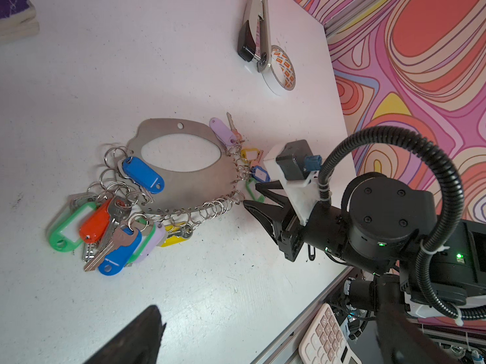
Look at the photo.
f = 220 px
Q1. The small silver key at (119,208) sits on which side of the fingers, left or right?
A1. Left, I think.

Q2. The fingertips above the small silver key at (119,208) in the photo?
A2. No.

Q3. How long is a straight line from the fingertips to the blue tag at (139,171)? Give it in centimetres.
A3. 22.3 centimetres.

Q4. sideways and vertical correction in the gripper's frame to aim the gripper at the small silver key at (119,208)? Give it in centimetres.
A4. It's 15.5 centimetres to the left and 3.0 centimetres down.

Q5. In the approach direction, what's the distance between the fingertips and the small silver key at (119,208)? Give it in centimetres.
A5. About 14.1 centimetres.

